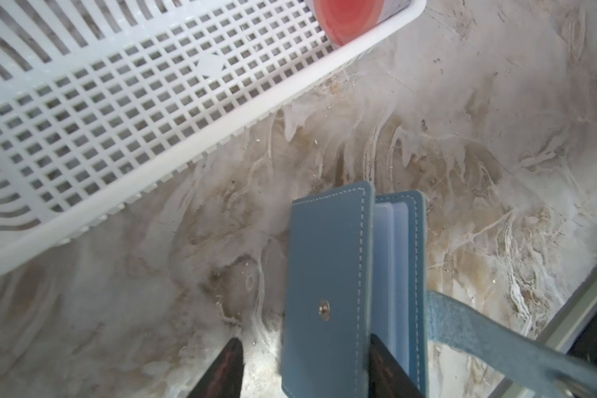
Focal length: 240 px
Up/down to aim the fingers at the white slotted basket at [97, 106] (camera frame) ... Up
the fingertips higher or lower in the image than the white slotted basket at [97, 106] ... Lower
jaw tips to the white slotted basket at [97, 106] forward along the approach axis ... 0.080 m
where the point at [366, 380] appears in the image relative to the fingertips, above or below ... Below
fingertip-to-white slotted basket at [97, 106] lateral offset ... 0.110 m to the left
